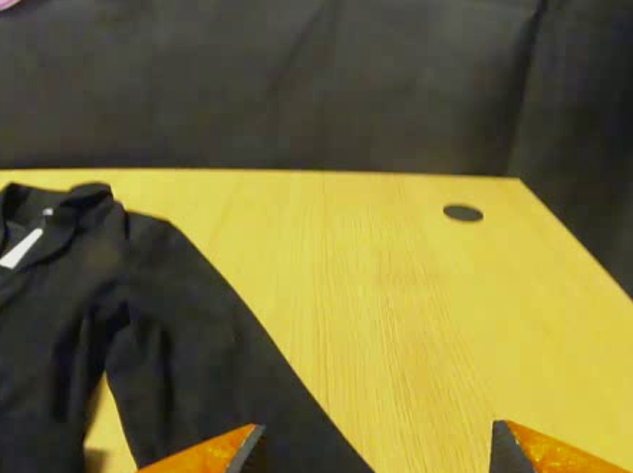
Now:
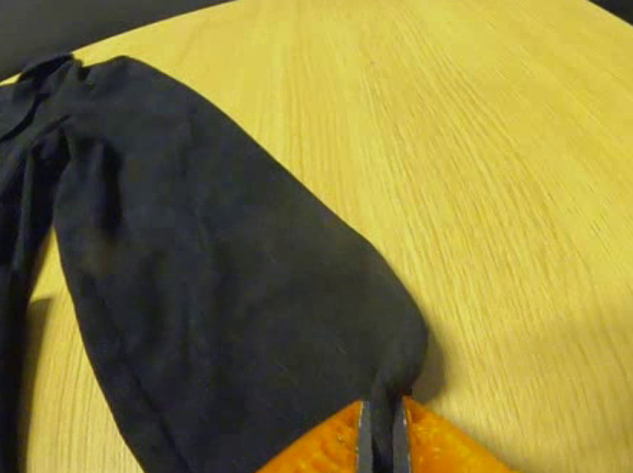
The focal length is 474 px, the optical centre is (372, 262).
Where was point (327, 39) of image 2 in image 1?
[349, 255]
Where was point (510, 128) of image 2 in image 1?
[491, 387]
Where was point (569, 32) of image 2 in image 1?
[555, 279]
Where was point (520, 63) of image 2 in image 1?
[509, 316]
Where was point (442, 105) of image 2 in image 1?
[440, 356]
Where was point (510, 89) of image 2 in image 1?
[497, 345]
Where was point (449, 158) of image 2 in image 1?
[440, 412]
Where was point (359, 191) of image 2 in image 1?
[367, 432]
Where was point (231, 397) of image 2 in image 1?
out of view
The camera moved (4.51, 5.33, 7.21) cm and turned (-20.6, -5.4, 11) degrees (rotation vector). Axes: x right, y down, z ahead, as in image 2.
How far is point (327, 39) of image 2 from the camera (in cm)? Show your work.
In image 1: (349, 255)
Lens distortion: too large to triangulate
Depth ≈ 39.9 cm
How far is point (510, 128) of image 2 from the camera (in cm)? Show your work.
In image 1: (491, 387)
Lens distortion: too large to triangulate
Depth ≈ 26.3 cm
